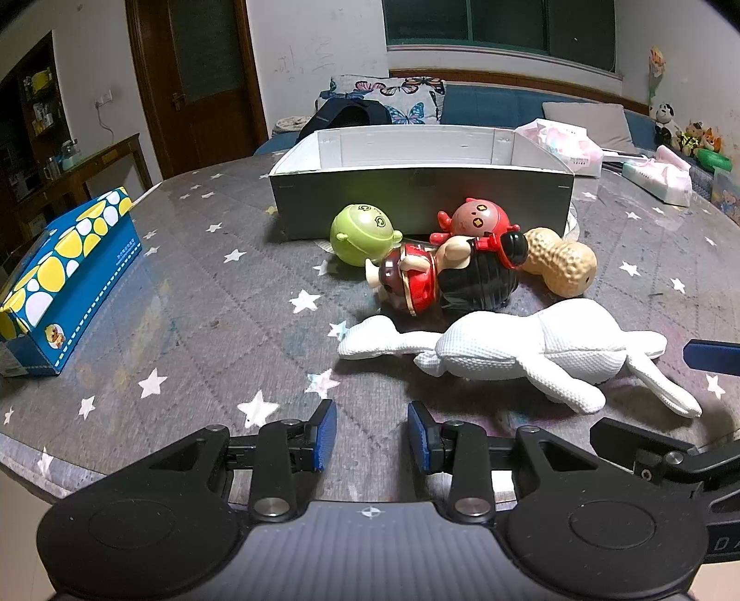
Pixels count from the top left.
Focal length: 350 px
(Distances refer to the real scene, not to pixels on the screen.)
| pixel column 220, row 137 → pixel column 243, row 263 length | 237.9 centimetres |
| viewer distance to pixel column 137, row 194 | 207.2 centimetres |
| true distance pixel column 137, row 194 to pixel column 101, row 463 | 276.3 centimetres |
| pixel column 428, row 321 → pixel column 517, row 299 length | 7.3 centimetres |
| greater camera distance (pixel column 428, row 321, pixel column 220, row 137) | pixel column 220, row 137 |
